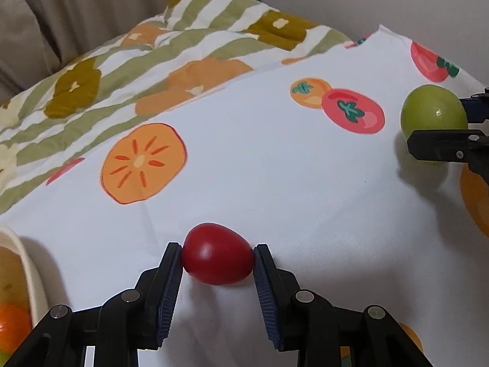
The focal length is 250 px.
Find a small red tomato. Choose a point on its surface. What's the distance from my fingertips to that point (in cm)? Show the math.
Where the fingertips would meet: pixel (217, 252), depth: about 13.1 cm
Small red tomato: pixel (217, 256), depth: about 10.7 cm
Forward = object depth - fingertip depth = 10.7 - 13.1 = -2.4 cm
Right of the fingertips: about 0.0 cm
Down from the fingertips: about -0.4 cm
Straight-line distance = sqrt(forward^2 + right^2 + down^2) = sqrt((-2.4)^2 + 0.0^2 + (-0.4)^2) = 2.4 cm
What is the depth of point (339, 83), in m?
0.210
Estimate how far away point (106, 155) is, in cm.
21.9
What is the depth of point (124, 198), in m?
0.185
